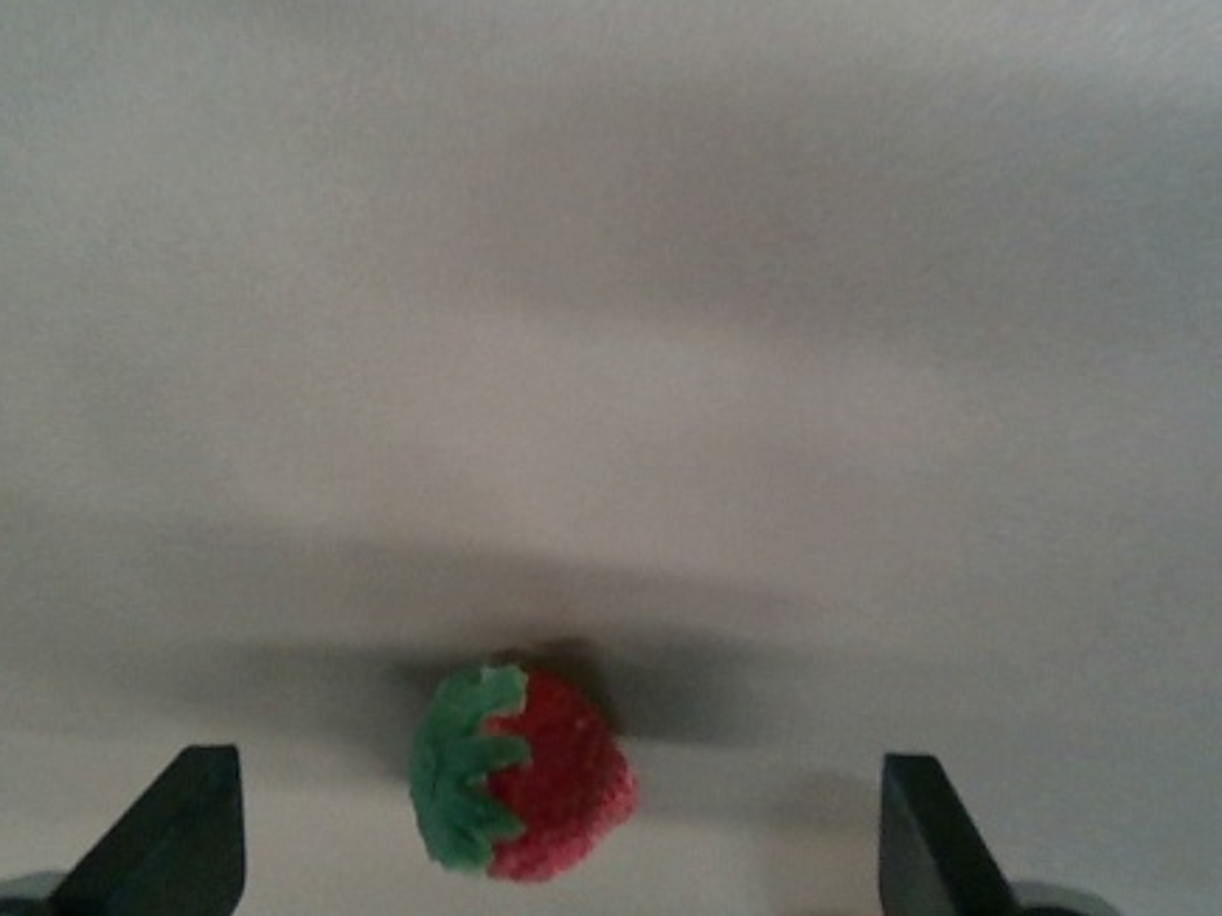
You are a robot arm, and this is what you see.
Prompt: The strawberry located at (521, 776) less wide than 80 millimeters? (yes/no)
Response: yes

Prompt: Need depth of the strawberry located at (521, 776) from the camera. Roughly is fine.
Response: 15 centimeters

